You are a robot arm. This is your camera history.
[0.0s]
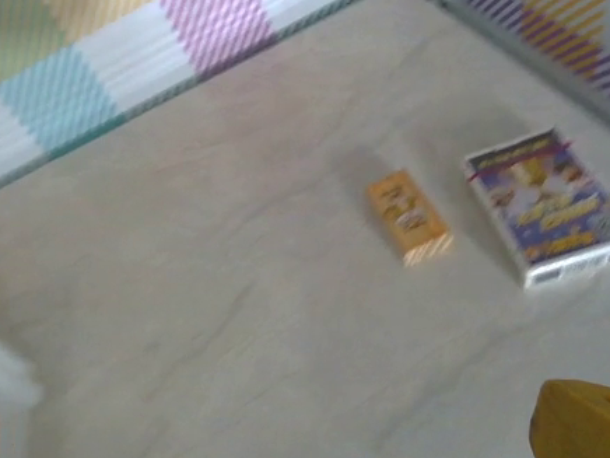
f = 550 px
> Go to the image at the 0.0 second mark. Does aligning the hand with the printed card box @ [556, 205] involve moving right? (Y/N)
Y.
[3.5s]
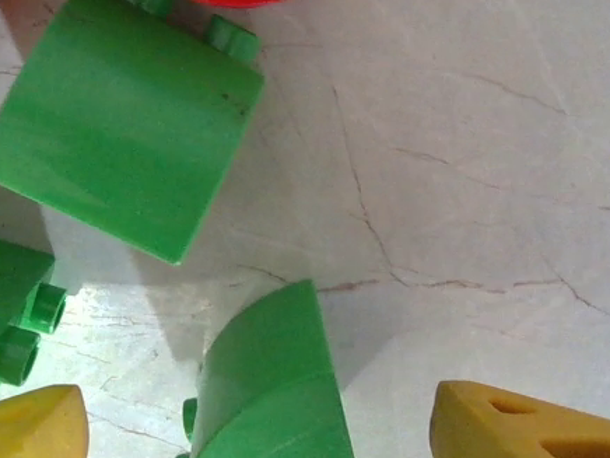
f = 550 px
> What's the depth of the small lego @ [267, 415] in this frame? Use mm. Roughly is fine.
91 mm.
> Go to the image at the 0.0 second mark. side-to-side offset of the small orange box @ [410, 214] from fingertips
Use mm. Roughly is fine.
It's 94 mm right.
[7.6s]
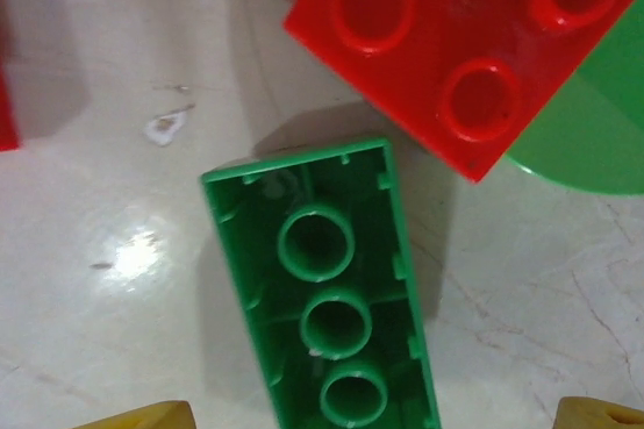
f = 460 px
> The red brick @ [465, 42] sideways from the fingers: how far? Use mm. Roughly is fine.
I'd say 10 mm right.
